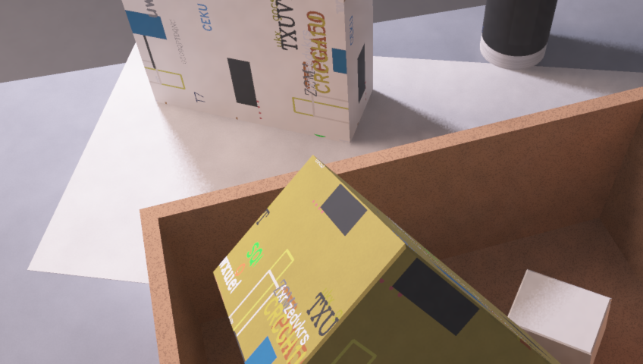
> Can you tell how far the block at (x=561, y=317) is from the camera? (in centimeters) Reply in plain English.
In this image, the depth of the block at (x=561, y=317) is roughly 38.8 centimetres.
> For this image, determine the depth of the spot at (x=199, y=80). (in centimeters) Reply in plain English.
In this image, the depth of the spot at (x=199, y=80) is roughly 56.1 centimetres.
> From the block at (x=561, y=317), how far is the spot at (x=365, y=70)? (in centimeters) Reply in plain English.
The block at (x=561, y=317) and the spot at (x=365, y=70) are 24.9 centimetres apart.
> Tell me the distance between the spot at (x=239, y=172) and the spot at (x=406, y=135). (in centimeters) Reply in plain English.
Measured in 3D, the distance from the spot at (x=239, y=172) to the spot at (x=406, y=135) is 13.3 centimetres.
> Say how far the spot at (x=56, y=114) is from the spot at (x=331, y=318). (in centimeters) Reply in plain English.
Between the spot at (x=56, y=114) and the spot at (x=331, y=318), the distance is 46.7 centimetres.
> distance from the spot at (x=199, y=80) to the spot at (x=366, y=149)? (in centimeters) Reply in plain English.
The spot at (x=199, y=80) and the spot at (x=366, y=149) are 14.1 centimetres apart.
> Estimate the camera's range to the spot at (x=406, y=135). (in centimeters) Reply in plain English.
The scene depth at the spot at (x=406, y=135) is 56.3 centimetres.
